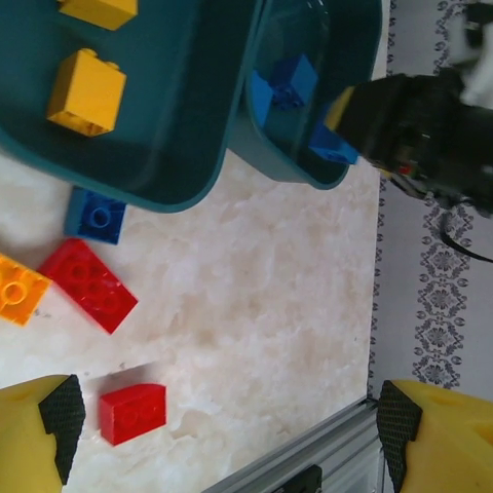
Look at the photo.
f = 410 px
<question>If the image were displayed upside down on a monitor, which of the blue brick seen at <262, 92> or the blue lego seen at <96, 216> would a viewer see further up the screen?
[A] the blue lego
[B] the blue brick</question>
<answer>[A] the blue lego</answer>
<question>In a mirrored, selfie-style preview of this shot, which way from the blue brick seen at <262, 92> is the blue lego seen at <96, 216>: left or right?
[A] right
[B] left</question>
<answer>[A] right</answer>
